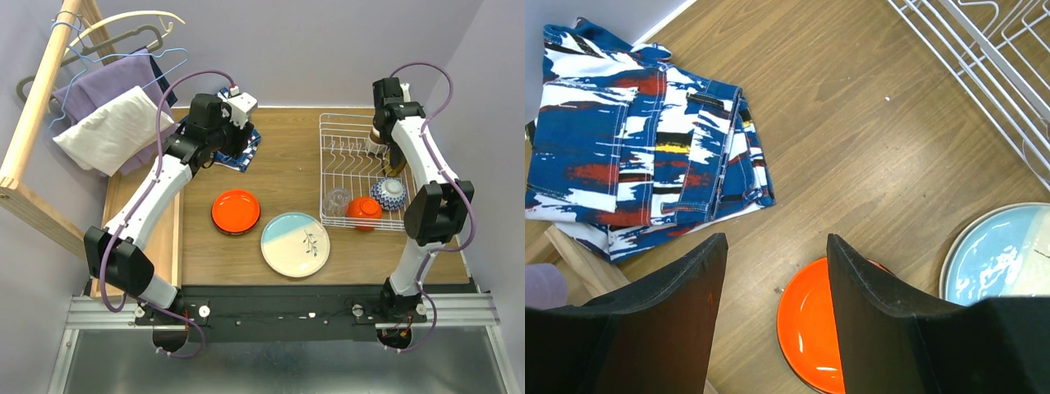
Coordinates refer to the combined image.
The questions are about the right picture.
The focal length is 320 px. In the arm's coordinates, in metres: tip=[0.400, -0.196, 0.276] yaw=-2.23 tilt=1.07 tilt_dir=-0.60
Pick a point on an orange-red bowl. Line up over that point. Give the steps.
Orange-red bowl: at (812, 328)
Where the gripper would land: (808, 254)
Gap right in the image ~ 0.004 m
Gap up in the image ~ -0.085 m
Image right, in the arm's axes = (cos(yaw), sin(yaw)) = (cos(-2.23), sin(-2.23)) = (-0.612, -0.790)
Image up, in the arm's axes = (-sin(yaw), cos(yaw)) = (0.790, -0.612)
Move = gap right * image right + gap up * image up = 0.004 * (-0.612, -0.790) + (-0.085) * (0.790, -0.612) = (-0.070, 0.049) m
Goal = tip + move = (0.400, -0.196) + (-0.070, 0.049) = (0.330, -0.147) m
Length of the move = sqrt((-0.070)**2 + 0.049**2) = 0.085 m
Lined up to begin with (within 0.02 m)? 0.085 >= 0.02, so no
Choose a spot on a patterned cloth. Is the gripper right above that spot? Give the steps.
Patterned cloth: at (640, 147)
Where the gripper would land: (808, 254)
Gap right in the image ~ -0.197 m
Gap up in the image ~ 0.127 m
Image right, in the arm's axes = (cos(yaw), sin(yaw)) = (cos(-2.23), sin(-2.23)) = (-0.612, -0.790)
Image up, in the arm's axes = (-sin(yaw), cos(yaw)) = (0.790, -0.612)
Move = gap right * image right + gap up * image up = -0.197 * (-0.612, -0.790) + 0.127 * (0.790, -0.612) = (0.221, 0.078) m
Goal = tip + move = (0.400, -0.196) + (0.221, 0.078) = (0.621, -0.118) m
Length of the move = sqrt(0.221**2 + 0.078**2) = 0.234 m
Lined up (within 0.02 m)? 0.234 >= 0.02, so no
